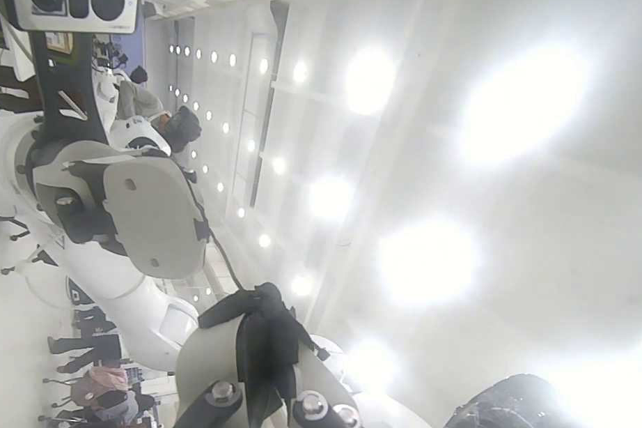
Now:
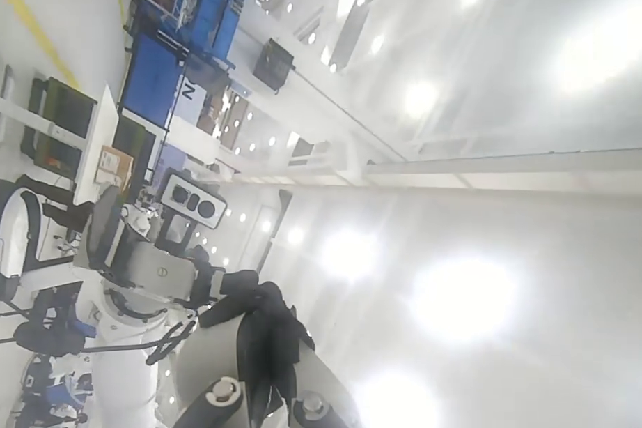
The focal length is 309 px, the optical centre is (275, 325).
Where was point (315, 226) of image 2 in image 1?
[324, 48]
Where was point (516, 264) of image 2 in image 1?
[602, 39]
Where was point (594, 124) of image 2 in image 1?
out of view
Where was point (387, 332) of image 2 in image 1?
[421, 177]
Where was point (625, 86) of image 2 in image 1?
out of view
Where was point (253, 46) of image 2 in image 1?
out of view
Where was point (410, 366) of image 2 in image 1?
[448, 212]
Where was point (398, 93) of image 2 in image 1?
out of view
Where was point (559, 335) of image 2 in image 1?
out of view
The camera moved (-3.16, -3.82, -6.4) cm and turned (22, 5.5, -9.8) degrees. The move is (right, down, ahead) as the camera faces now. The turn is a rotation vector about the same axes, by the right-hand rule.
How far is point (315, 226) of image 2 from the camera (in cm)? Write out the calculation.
In image 1: (324, 48)
Lens distortion: small
Without the rotation = (324, 48) rotated by (-22, -5.5, 9.8) degrees = (314, 222)
Parallax in y = 222 - 226 = -4 px, too small to triangulate
Depth ~ 591.9 cm
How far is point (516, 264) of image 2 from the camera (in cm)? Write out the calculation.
In image 1: (602, 39)
Lens distortion: small
Without the rotation = (602, 39) rotated by (-22, -5.5, 9.8) degrees = (517, 259)
Parallax in y = 259 - 264 = -5 px, too small to triangulate
Depth ~ 343.8 cm
